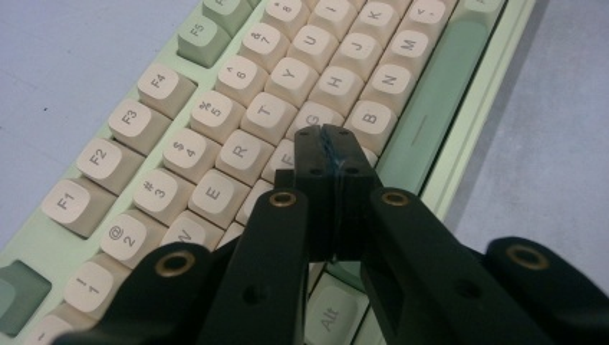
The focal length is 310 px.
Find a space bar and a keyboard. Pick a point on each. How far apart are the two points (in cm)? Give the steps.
Space bar: at (412, 147), depth ≈ 11.2 cm
Keyboard: at (385, 68), depth ≈ 12.4 cm
Gap across the image ≈ 3.3 cm
Depth gap = 12.4 - 11.2 = 1.2 cm
Straight-line distance = √(gap across the image² + depth gap²) = √(3.3² + 1.2²) = 3.5 cm
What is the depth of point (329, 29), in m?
0.14
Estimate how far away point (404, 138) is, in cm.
11.4
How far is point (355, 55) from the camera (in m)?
0.13
